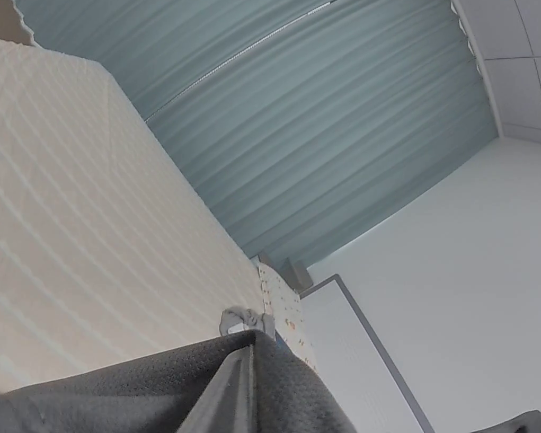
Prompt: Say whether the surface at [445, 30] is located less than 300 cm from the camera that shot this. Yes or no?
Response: Yes

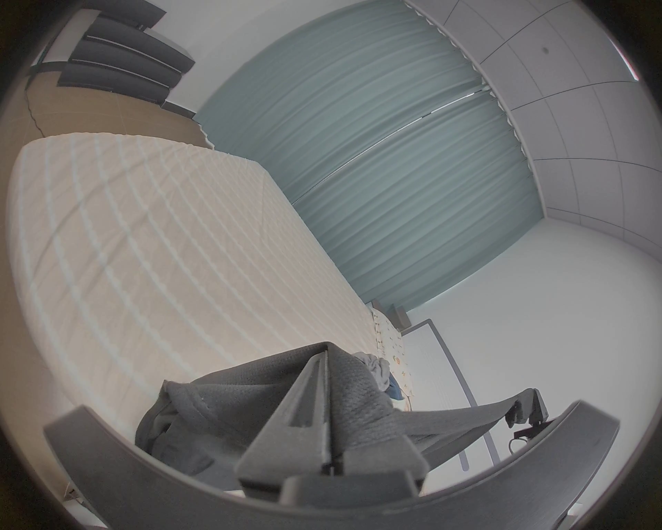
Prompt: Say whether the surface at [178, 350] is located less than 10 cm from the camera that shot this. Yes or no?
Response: No

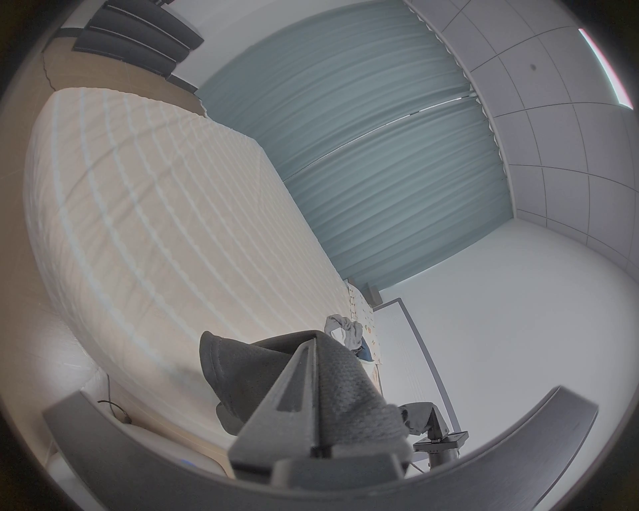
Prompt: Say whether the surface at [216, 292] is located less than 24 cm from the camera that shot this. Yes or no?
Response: No

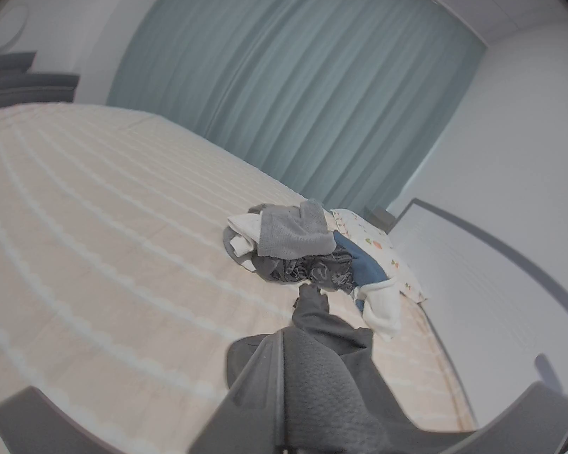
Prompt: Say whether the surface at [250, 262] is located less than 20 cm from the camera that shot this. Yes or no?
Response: No

